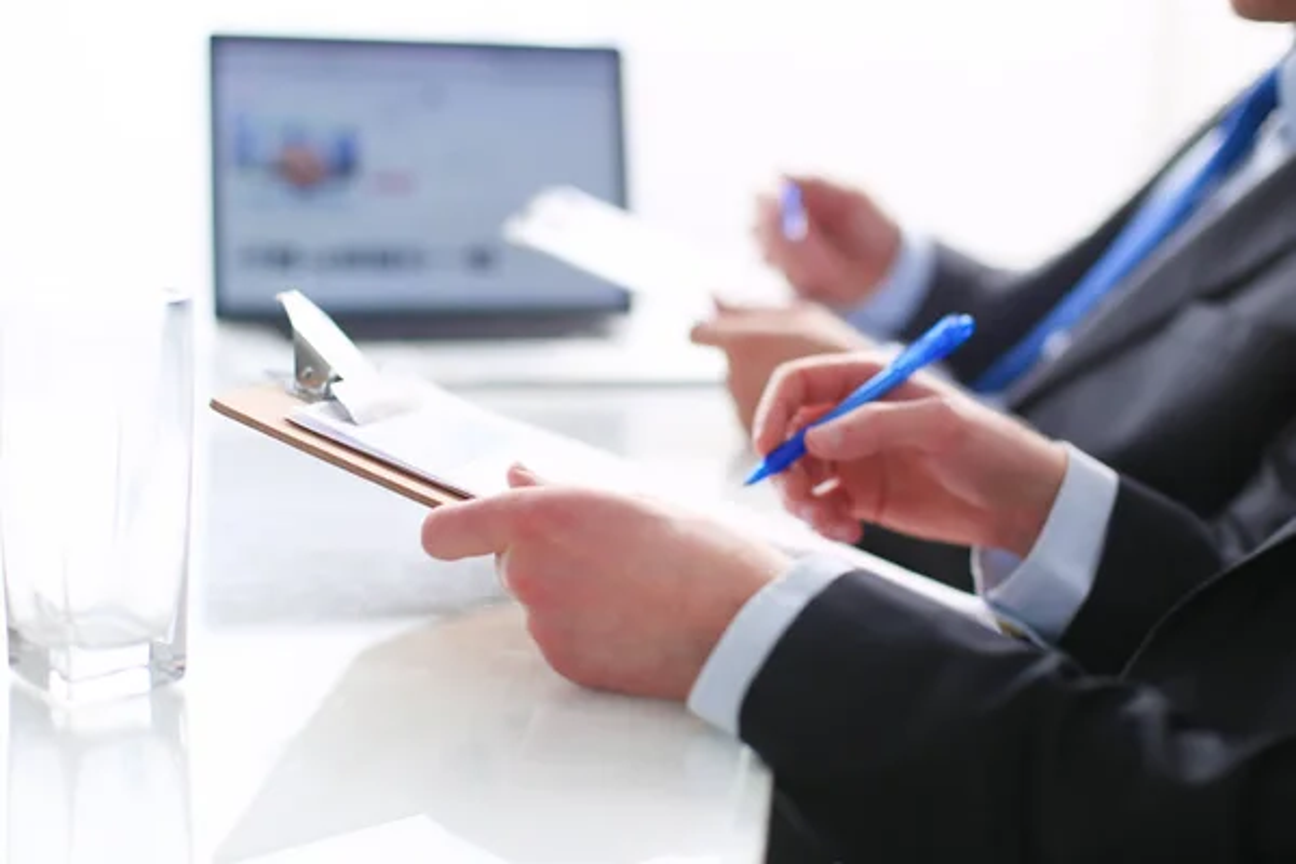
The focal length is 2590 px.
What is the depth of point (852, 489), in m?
1.187
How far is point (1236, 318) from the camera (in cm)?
125.6
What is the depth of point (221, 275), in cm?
165.6
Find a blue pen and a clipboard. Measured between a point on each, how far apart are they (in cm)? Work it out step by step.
Blue pen: pixel (875, 387), depth ≈ 111.6 cm
Clipboard: pixel (374, 402), depth ≈ 101.7 cm
Offset in the image plane ≈ 20.6 cm
Depth offset = 111.6 - 101.7 = 9.9 cm
Total distance = √(offset in the image plane² + depth offset²) = √(20.6² + 9.9²) = 22.9 cm
